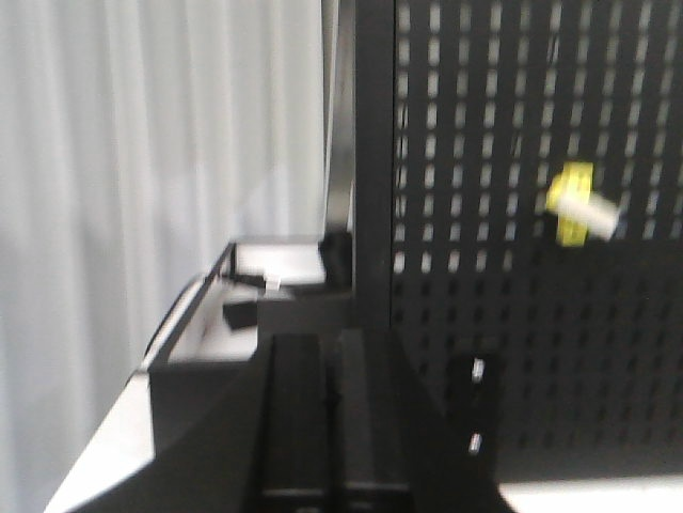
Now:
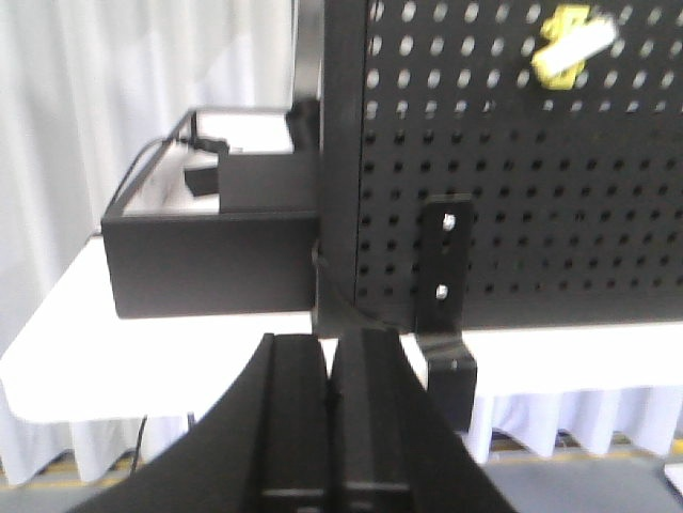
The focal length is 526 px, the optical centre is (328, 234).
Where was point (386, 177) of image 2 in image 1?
[415, 325]
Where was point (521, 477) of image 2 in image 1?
out of view
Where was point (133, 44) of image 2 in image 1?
[182, 180]
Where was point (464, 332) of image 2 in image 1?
[499, 484]
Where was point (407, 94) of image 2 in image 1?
[431, 247]
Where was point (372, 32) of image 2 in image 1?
[398, 193]
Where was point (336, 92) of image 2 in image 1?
[367, 248]
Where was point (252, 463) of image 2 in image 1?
on the gripper
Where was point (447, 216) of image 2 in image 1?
[476, 361]
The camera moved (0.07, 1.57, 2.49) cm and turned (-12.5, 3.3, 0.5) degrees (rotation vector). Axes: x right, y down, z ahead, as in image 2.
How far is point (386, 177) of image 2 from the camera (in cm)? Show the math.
In image 1: (415, 325)
Lens distortion: small
With the camera's turn undone = (415, 325) rotated by (12.5, -3.3, -0.5) degrees = (383, 208)
Parallax in y = 208 - 177 = 31 px
Pixels from centre = 208 - 234 = -26 px
Depth = (focal length · move down - pixels from centre · move ahead) / parallax = (526 · 1.57 - (-26) · 2.49) / 31 = (825.82 - (-64.74)) / 31 = 890.56 / 31 = 28.7 cm
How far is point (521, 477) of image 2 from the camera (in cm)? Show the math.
In image 1: out of view, so can't triangulate
Depth ≈ 131.1 cm
